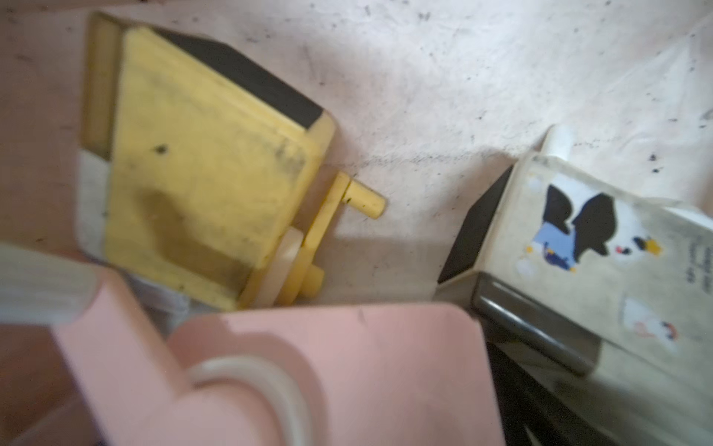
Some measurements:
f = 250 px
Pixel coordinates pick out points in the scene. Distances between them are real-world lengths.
A straight line from the spot at pixel (637, 143) to the spot at pixel (423, 58) would be 10.3 cm long.
Of the spot at pixel (225, 206) and the spot at pixel (619, 108), nearest the camera position is the spot at pixel (225, 206).
As for the spot at pixel (196, 361) and the spot at pixel (595, 59), the farther away is the spot at pixel (595, 59).
The spot at pixel (637, 143) is at a depth of 11.0 cm.
